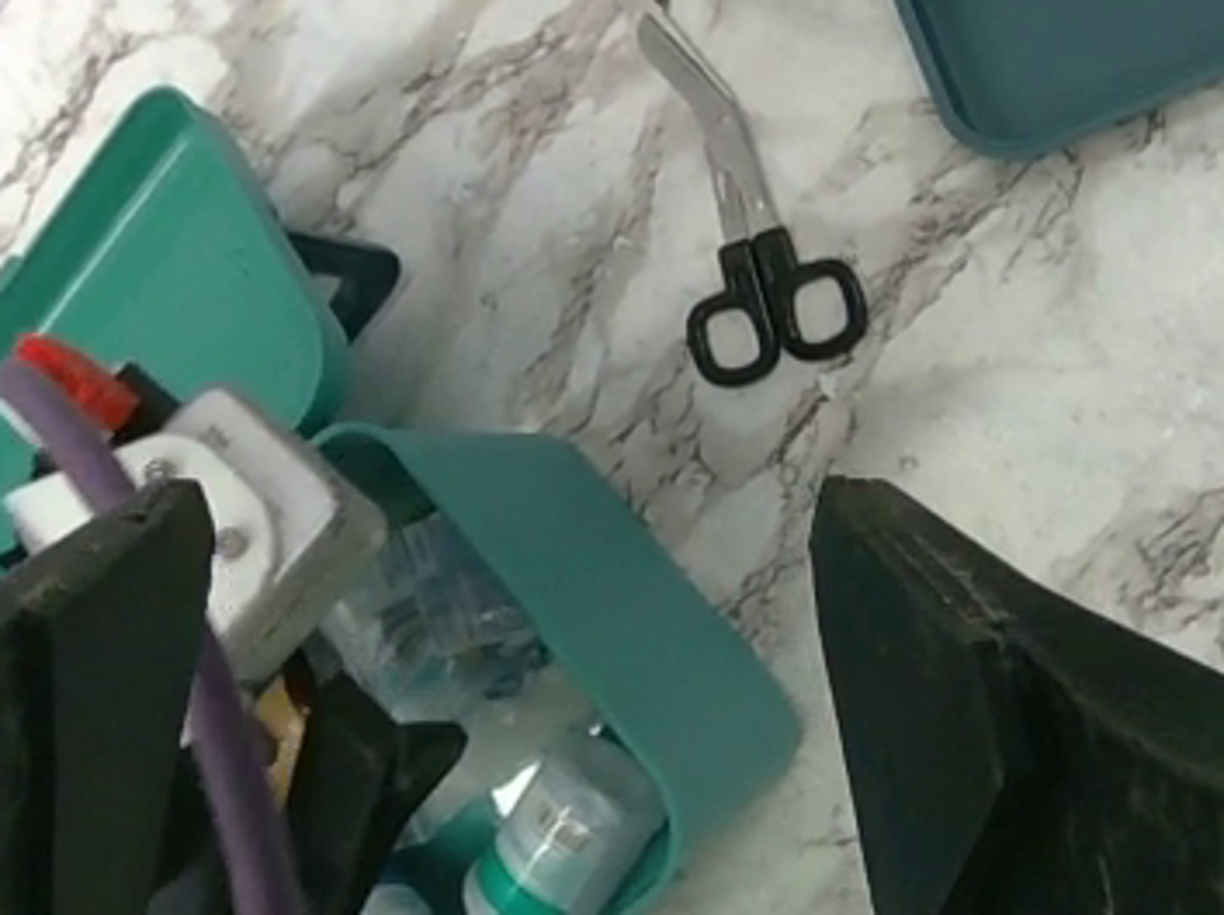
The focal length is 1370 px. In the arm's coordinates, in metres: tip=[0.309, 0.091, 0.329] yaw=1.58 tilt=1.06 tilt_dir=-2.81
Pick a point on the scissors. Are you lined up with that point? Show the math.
Scissors: at (761, 272)
Spot straight below the gripper: (1025, 476)
Gap right in the picture ~ -0.083 m
Gap up in the picture ~ 0.070 m
Picture right, in the arm's axes = (cos(yaw), sin(yaw)) = (cos(1.58), sin(1.58)) = (-0.009, 1.000)
Picture up, in the arm's axes = (-sin(yaw), cos(yaw)) = (-1.000, -0.009)
Move = gap right * picture right + gap up * picture up = -0.083 * (-0.009, 1.000) + 0.070 * (-1.000, -0.009) = (-0.069, -0.084) m
New position = tip + move = (0.309, 0.091) + (-0.069, -0.084) = (0.240, 0.007) m
Length of the move = sqrt((-0.069)**2 + (-0.084)**2) = 0.109 m
Lined up (within 0.02 m)? 0.109 >= 0.02, so no
